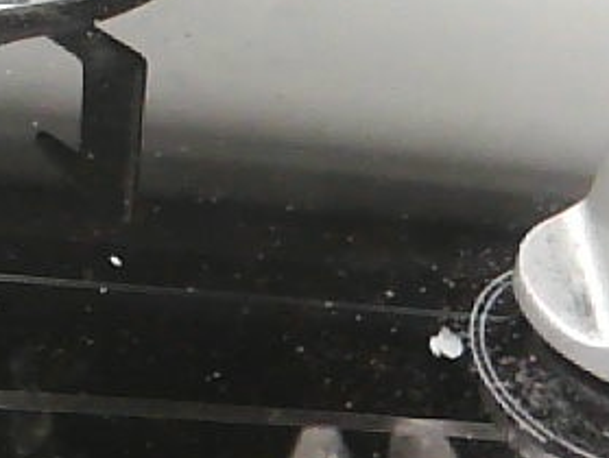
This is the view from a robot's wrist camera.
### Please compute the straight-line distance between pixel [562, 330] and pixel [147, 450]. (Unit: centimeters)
approx. 6.9 centimeters

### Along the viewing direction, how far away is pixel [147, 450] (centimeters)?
approx. 16.4 centimeters

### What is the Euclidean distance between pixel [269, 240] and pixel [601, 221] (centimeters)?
approx. 6.3 centimeters

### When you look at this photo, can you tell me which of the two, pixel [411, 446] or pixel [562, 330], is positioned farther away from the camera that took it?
pixel [562, 330]

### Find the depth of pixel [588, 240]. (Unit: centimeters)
approx. 18.6 centimeters

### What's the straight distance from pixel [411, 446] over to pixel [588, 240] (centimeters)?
approx. 9.0 centimeters

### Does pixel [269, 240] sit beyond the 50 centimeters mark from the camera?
no

